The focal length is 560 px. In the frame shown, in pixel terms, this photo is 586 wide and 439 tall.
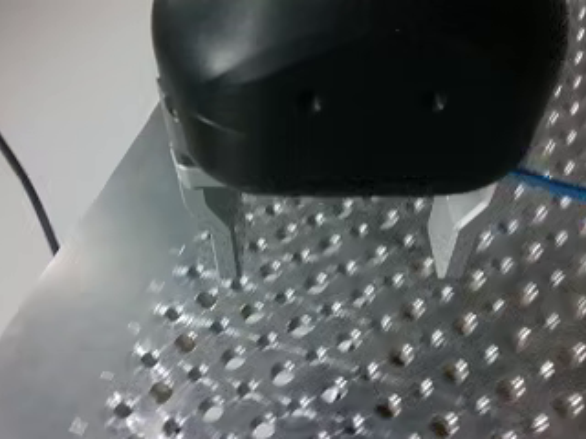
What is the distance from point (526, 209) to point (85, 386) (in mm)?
195

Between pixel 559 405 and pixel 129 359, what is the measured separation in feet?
0.523

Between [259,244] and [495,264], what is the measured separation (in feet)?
0.327

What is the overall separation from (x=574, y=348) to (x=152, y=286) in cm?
16.7

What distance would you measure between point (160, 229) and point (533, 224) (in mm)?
163

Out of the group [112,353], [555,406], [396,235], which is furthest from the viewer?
[396,235]

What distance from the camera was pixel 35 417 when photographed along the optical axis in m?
0.203

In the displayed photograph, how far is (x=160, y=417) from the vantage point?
201 mm

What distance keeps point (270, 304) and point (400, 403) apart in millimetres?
63

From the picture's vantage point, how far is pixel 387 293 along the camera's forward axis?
22.4 cm

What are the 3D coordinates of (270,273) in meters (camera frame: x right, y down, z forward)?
(-0.010, 0.023, 0.234)

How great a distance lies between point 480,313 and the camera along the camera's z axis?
21.8 cm

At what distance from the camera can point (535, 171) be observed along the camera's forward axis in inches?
9.97

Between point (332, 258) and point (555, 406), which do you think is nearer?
point (555, 406)

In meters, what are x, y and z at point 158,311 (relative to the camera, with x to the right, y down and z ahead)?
(-0.055, 0.038, 0.225)

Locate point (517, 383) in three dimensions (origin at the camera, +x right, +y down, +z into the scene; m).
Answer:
(0.082, 0.060, 0.201)

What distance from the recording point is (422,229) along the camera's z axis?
241 mm

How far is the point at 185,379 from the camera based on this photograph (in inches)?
8.22

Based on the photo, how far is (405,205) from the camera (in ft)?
0.815

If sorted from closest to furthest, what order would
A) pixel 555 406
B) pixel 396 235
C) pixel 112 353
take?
pixel 555 406
pixel 112 353
pixel 396 235

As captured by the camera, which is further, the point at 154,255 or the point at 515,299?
the point at 154,255

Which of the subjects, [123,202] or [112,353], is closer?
[112,353]

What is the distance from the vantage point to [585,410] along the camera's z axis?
19.4 centimetres
